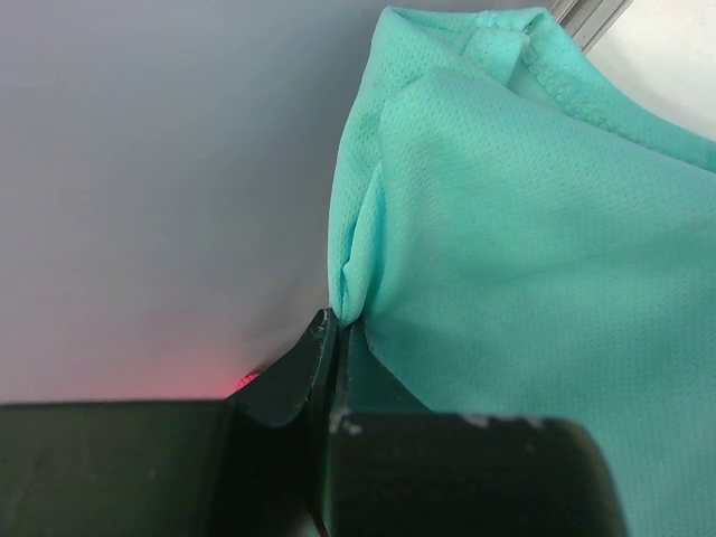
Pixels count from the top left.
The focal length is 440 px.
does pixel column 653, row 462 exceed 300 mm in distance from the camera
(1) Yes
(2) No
(2) No

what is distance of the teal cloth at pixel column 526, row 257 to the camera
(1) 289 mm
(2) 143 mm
(2) 143 mm

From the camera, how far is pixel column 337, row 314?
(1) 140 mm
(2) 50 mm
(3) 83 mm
(1) 140 mm

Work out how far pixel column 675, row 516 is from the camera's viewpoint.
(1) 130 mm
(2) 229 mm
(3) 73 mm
(1) 130 mm

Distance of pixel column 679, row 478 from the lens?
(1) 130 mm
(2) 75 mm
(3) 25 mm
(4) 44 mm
(1) 130 mm

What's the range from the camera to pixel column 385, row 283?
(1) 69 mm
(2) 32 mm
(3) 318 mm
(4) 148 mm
(4) 148 mm

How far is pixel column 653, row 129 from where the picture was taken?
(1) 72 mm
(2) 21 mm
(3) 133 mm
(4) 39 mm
(3) 133 mm

